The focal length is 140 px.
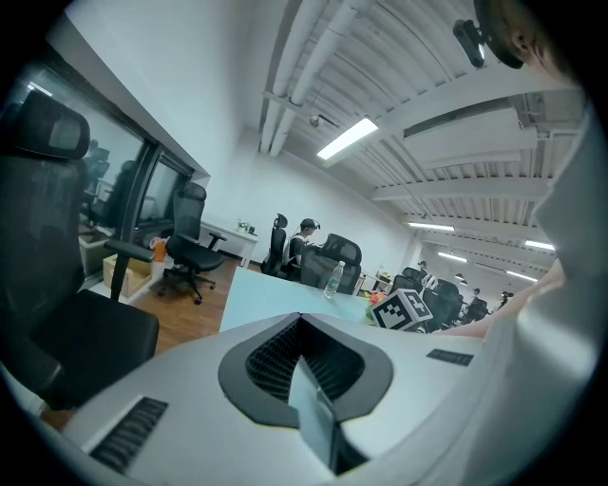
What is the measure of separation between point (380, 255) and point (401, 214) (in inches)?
65.63

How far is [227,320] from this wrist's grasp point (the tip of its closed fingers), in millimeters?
358

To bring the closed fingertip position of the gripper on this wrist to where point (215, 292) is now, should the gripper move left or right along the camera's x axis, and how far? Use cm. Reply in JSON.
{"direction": "left", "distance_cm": 106.5}

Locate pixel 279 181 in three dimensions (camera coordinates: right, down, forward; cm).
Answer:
(-49.8, -132.8, 298.8)

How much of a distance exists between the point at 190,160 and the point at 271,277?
5.450ft

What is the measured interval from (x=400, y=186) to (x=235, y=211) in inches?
152.59

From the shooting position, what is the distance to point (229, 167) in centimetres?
247.3

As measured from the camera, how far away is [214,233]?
5.312 feet

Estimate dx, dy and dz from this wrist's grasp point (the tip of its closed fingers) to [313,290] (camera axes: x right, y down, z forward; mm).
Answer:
(56, 245, 735)

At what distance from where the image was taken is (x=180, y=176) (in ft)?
5.03

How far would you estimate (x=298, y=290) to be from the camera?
0.76m

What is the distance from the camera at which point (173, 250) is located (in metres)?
1.14

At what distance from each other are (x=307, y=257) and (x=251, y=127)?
3.03 meters

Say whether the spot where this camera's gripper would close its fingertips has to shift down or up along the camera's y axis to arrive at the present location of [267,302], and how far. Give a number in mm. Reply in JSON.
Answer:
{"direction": "down", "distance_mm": 184}

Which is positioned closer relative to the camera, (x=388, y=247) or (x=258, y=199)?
(x=258, y=199)

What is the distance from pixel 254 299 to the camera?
51.0 cm

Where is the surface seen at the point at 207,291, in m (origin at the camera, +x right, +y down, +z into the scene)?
(-1.125, 0.592, 1.472)

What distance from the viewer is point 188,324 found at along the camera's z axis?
0.92 metres

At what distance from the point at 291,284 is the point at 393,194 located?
12.061 ft

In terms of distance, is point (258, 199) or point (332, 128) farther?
point (258, 199)

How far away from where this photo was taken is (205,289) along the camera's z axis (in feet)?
4.87

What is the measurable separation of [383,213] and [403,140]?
281.5 centimetres

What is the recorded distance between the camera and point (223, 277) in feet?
6.52

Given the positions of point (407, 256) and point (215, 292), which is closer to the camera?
point (215, 292)

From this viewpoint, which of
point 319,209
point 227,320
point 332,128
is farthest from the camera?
point 319,209

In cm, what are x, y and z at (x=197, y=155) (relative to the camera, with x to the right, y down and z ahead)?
(-114.8, -95.1, 121.4)

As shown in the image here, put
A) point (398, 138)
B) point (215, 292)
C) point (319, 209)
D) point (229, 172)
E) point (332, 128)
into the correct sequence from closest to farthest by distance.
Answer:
point (215, 292), point (398, 138), point (332, 128), point (229, 172), point (319, 209)
